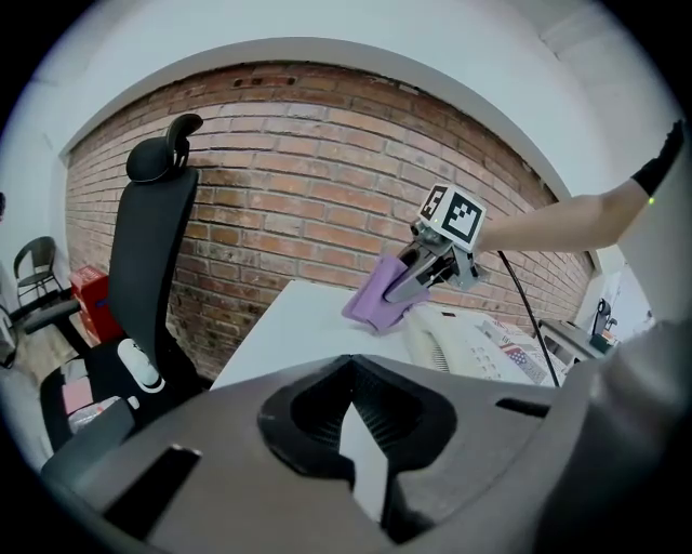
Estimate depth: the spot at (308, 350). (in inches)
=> Roughly 9.5 in.
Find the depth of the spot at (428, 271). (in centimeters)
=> That's 22.4 cm.
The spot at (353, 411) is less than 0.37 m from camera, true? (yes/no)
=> yes
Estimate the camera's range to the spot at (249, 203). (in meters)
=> 0.418 m.
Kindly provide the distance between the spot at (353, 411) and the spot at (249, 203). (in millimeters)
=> My estimate is 543 mm.
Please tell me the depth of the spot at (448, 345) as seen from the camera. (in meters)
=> Roughly 0.191 m.
